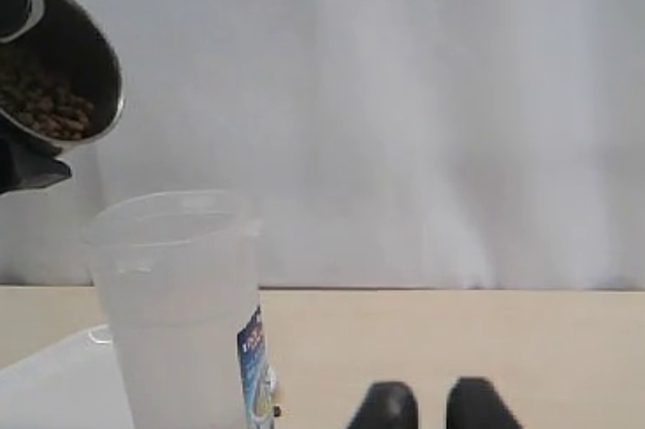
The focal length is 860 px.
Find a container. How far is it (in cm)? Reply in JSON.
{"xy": [171, 254], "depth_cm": 38.0}
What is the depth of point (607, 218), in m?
0.679
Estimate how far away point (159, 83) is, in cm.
69.5
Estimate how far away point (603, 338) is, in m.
0.618
